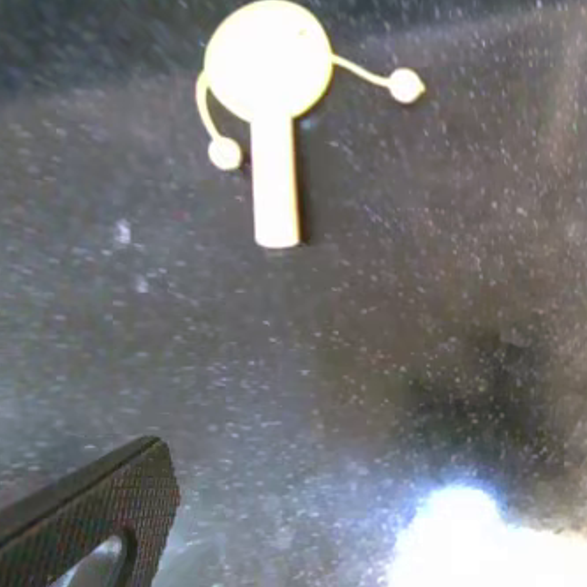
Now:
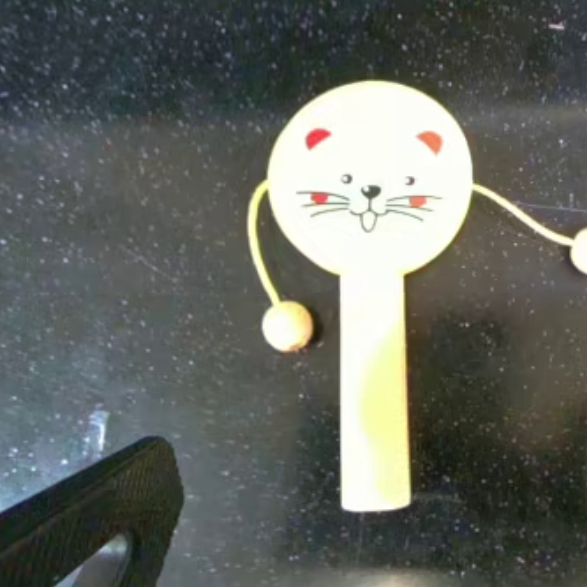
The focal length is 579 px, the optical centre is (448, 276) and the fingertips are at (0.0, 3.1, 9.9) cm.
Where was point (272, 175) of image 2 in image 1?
[206, 67]
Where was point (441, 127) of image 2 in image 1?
[306, 25]
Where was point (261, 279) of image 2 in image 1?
[206, 125]
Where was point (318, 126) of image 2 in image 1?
[230, 32]
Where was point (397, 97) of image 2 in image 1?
[278, 10]
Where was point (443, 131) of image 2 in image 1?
[307, 27]
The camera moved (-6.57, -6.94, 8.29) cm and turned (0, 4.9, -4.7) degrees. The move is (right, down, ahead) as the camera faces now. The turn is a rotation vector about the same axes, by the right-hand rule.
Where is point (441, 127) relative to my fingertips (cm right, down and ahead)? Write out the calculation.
In image 1: (306, 25)
Lens distortion: small
With the camera's turn undone = (306, 25) rotated by (0, -4.9, 4.7) degrees = (274, 6)
Parallax in x = 274 - 441 = -167 px
Pixels from centre = 274 - 448 = -174 px
Depth = (focal length * move right - pixels from centre * move ahead) / parallax = (579 * (-6.57) - (-174) * 8.29) / (-167) = (-3804.03 - (-1442.46)) / (-167) = -2361.57 / (-167) = 14.1 cm
Right of the camera = (x - centre x) * depth / focal length = (441 - 448) * 14.1 / 579 = -0.2 cm
Down from the camera = (y - centre y) * depth / focal length = (127 - 276) * 14.1 / 579 = -3.6 cm
Offset = (right, down, depth) - fingertips = (-0.2, -3.6, 14.1) - (0.0, 3.1, 9.9) = (-0.2, -6.7, 4.2) cm
Would closing now pinch that exact spot? no
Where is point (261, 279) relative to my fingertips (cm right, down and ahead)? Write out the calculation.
In image 1: (206, 125)
Lens distortion: small
With the camera's turn undone = (206, 125) rotated by (0, -4.9, 4.7) degrees = (160, 97)
Parallax in y = 97 - 279 = -182 px
Pixels from centre = 97 - 276 = -179 px
Depth = (focal length * move down - pixels from centre * move ahead) / parallax = (579 * (-6.94) - (-179) * 8.29) / (-182) = (-4018.26 - (-1483.91)) / (-182) = -2534.35 / (-182) = 13.9 cm
Right of the camera = (x - centre x) * depth / focal length = (261 - 448) * 13.9 / 579 = -4.5 cm
Down from the camera = (y - centre y) * depth / focal length = (279 - 276) * 13.9 / 579 = 0.1 cm
Offset = (right, down, depth) - fingertips = (-4.5, 0.1, 13.9) - (0.0, 3.1, 9.9) = (-4.5, -3.0, 4.0) cm
Would closing now pinch that exact spot? no
